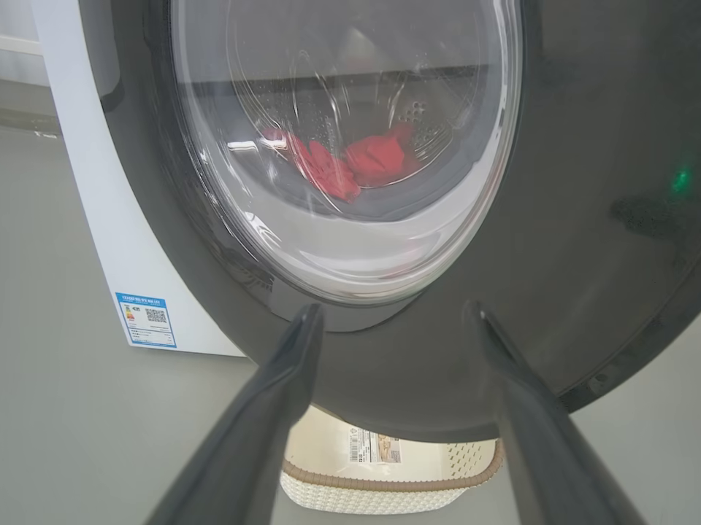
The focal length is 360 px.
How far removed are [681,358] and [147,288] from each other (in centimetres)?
120.7

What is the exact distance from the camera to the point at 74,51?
1.197 ft

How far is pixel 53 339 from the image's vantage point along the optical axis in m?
0.634

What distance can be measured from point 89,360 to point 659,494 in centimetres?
98.6

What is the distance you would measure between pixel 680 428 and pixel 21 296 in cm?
132.3

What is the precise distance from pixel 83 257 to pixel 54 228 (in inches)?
5.27

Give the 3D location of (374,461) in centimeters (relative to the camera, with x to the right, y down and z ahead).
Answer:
(3.7, 30.3, 52.4)

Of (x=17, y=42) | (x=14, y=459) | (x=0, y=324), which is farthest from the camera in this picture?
(x=17, y=42)

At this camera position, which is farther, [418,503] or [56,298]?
[56,298]

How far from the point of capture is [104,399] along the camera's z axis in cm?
56.0

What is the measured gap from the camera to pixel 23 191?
3.056 ft

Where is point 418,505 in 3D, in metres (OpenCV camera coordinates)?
(0.084, 0.304, 0.418)

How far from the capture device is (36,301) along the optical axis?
69.3cm

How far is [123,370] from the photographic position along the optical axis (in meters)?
0.605

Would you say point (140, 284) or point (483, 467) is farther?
point (140, 284)

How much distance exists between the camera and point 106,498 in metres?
0.451

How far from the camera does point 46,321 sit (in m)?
0.664

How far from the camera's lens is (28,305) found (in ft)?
2.249

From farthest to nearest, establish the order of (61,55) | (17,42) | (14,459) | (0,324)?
(17,42) → (0,324) → (14,459) → (61,55)

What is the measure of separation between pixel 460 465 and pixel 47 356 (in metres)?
0.673

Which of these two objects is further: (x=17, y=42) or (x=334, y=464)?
(x=17, y=42)

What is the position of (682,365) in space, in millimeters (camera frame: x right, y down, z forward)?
(849, 264, 786)

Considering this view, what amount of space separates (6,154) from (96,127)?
0.938m
